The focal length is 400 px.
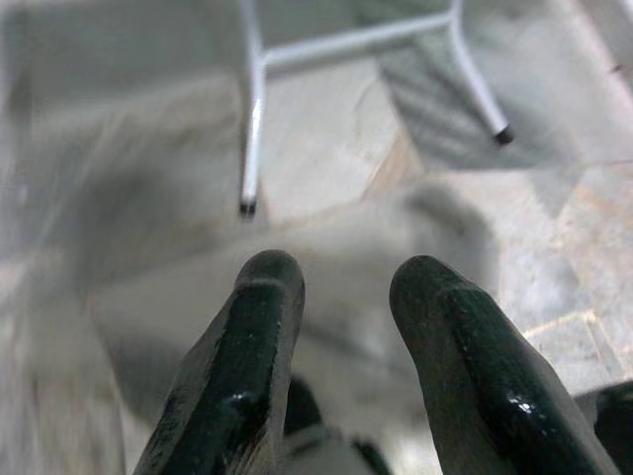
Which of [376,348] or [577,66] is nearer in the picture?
[376,348]

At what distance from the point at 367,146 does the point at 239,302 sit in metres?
0.707

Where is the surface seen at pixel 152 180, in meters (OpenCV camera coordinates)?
(-0.320, -0.111, 0.769)

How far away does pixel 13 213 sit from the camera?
71.1 cm

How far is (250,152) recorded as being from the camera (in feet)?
2.203

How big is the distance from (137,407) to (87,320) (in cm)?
16.2

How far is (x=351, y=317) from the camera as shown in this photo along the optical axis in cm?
65.5

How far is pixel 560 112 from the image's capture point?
32.10 inches

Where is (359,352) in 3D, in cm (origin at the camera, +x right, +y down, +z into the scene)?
(6.5, 18.3, 63.9)

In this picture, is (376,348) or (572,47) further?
(572,47)

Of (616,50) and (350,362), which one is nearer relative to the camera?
(350,362)

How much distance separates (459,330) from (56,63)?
1.027 metres

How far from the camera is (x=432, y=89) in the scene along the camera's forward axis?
0.794 meters

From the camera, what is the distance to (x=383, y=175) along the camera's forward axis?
73.0cm

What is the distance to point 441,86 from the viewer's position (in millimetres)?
797

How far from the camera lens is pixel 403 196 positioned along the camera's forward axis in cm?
72.2

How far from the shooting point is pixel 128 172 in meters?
0.779

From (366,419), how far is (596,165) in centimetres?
66.4

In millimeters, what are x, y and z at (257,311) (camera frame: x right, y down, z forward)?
(-10, 12, 67)

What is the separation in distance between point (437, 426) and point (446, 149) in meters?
0.747

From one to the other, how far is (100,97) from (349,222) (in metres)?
0.580
